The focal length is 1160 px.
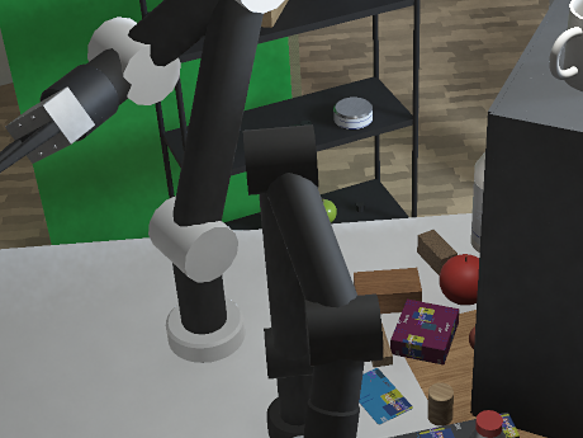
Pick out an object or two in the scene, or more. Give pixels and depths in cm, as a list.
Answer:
- block (389, 287): 161.7 cm

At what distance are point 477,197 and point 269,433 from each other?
0.474 m

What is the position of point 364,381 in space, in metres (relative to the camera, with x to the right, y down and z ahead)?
(0.096, 0.213, 1.527)

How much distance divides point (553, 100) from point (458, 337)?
475mm

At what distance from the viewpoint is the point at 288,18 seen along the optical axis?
232.1 cm

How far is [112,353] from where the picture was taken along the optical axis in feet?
5.239

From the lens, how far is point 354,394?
1.047 metres

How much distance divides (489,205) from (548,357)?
0.712ft

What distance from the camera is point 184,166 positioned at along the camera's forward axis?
56.76 inches

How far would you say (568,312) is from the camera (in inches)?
51.29

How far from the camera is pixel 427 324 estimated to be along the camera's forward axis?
5.136 ft

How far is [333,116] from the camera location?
2534 millimetres

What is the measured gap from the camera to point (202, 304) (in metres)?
1.533

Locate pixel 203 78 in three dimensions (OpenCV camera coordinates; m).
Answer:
(-0.105, -0.167, 1.386)
